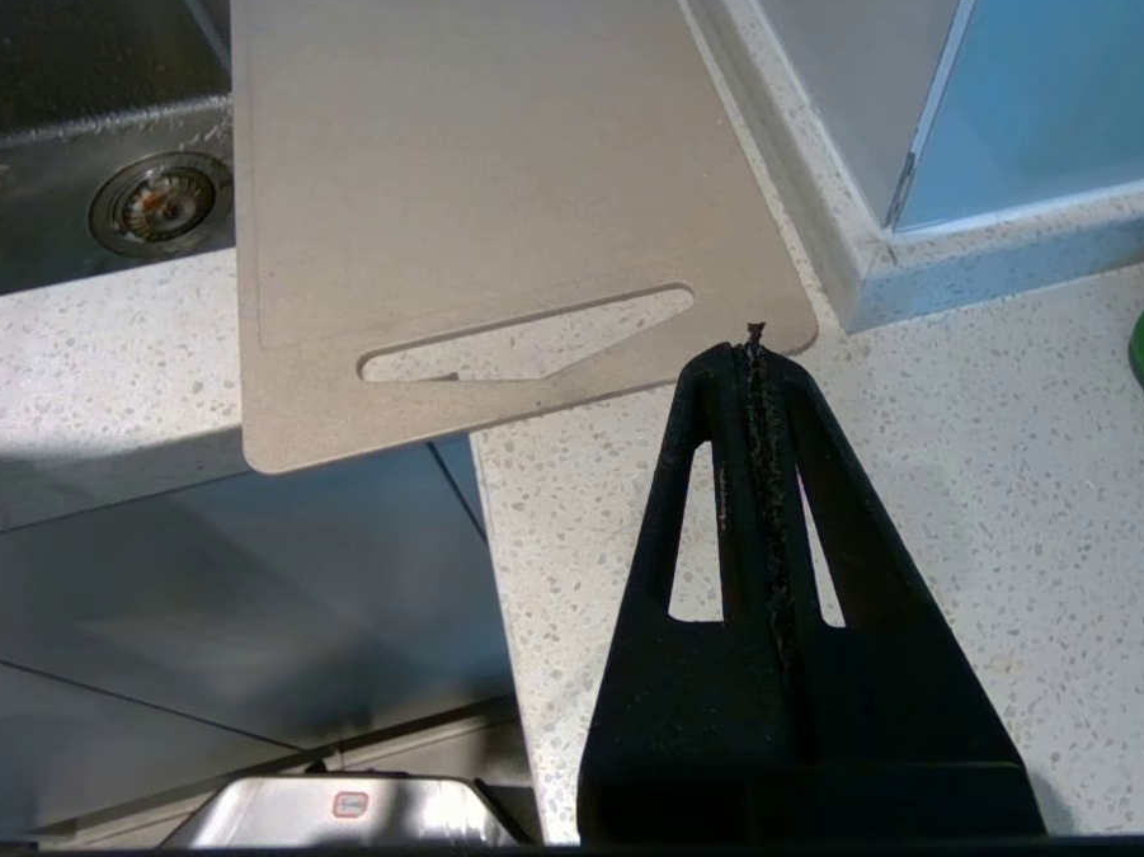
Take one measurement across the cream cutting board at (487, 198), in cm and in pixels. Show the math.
Actual size ≈ 25.3 cm
Edge pixels: (236, 208), (759, 188)
Size in pixels = √((759 - 236)² + (208 - 188)²) = 523 px
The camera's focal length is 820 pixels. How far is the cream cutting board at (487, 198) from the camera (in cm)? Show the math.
Depth = focal length × actual size / size in pixels = 820 × 25.3 / 523 = 39.7 cm
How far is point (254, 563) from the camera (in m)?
0.446
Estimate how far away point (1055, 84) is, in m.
0.271
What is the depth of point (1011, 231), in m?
0.328
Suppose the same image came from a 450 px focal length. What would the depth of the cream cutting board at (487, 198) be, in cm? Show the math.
Depth = focal length × actual size / size in pixels = 450 × 25.3 / 523 = 21.8 cm
